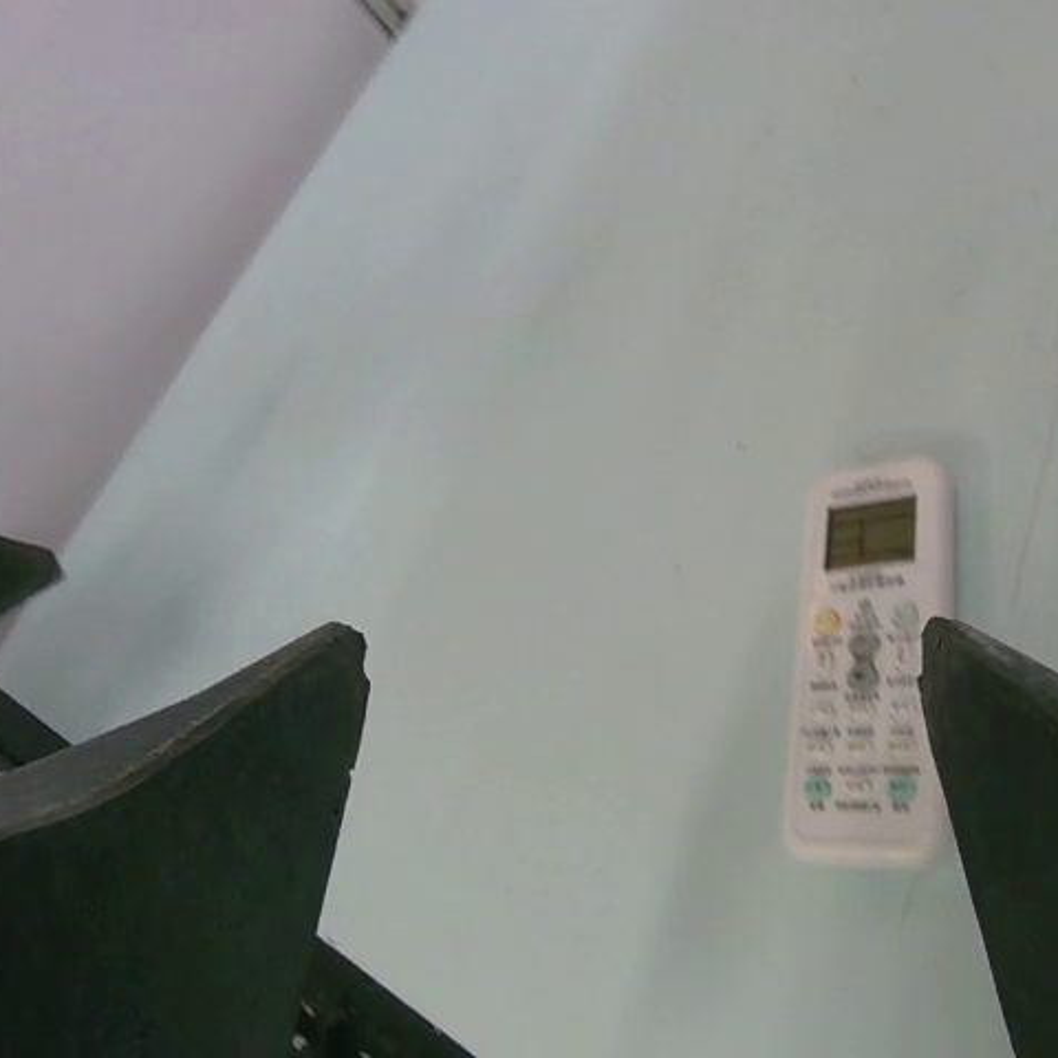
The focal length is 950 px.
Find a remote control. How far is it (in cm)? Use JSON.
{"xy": [867, 814], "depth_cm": 26.4}
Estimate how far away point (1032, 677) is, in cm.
11.5
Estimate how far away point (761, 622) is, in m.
0.340
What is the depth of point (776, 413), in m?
0.385
